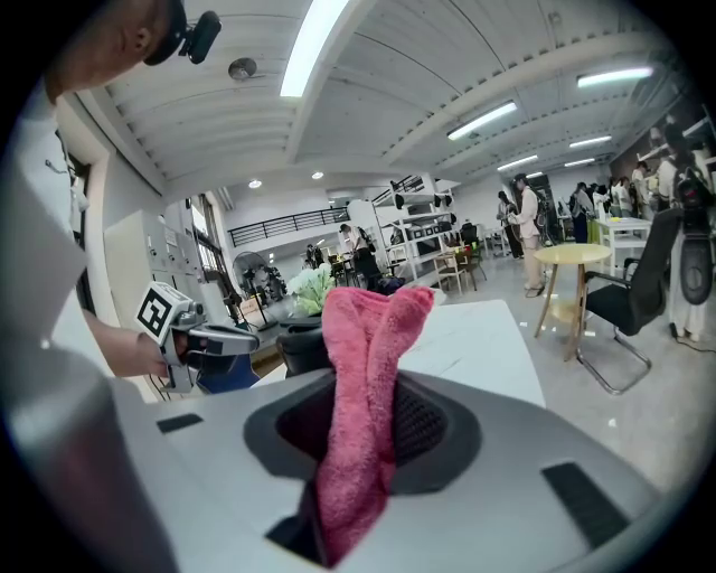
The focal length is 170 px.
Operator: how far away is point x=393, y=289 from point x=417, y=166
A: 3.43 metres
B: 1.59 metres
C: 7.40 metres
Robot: A
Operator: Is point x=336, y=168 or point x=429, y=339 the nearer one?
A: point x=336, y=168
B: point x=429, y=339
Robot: B
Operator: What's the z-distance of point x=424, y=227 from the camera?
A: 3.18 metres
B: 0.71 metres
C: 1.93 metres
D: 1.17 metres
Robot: A
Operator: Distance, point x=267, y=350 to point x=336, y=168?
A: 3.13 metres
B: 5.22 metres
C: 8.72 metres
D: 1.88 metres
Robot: A
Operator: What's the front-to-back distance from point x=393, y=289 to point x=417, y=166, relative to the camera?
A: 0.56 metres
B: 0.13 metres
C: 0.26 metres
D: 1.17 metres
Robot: D
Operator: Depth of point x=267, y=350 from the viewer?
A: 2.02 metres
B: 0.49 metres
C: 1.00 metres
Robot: A
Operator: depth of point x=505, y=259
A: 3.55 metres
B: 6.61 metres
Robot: A
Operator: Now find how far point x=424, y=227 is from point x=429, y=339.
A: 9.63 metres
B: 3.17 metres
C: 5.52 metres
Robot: B
